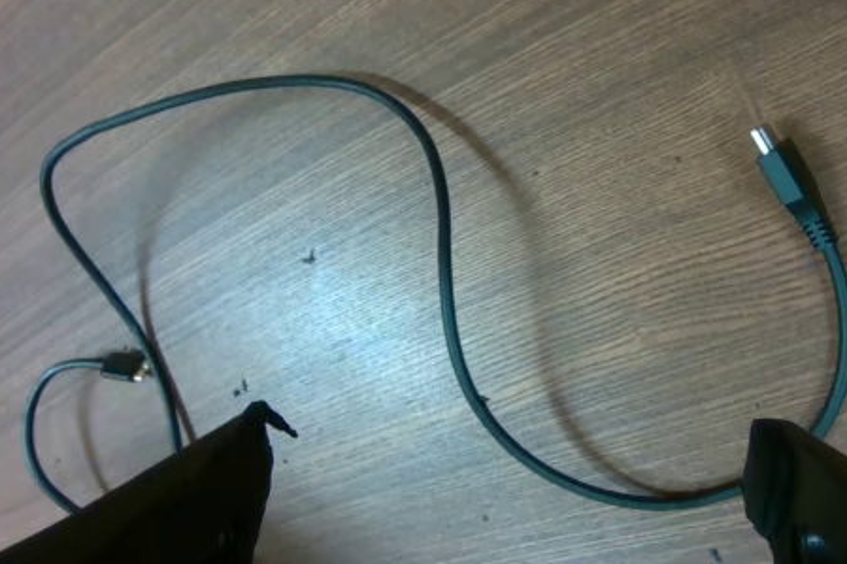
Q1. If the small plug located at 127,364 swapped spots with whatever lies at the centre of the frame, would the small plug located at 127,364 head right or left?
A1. right

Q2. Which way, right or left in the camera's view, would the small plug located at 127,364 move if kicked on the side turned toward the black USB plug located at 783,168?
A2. left

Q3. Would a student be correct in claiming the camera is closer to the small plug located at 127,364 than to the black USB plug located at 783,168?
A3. no

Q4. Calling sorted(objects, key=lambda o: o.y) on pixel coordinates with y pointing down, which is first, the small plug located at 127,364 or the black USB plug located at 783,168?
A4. the black USB plug

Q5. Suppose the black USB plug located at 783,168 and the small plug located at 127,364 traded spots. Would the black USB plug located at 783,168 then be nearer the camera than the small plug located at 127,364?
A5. no

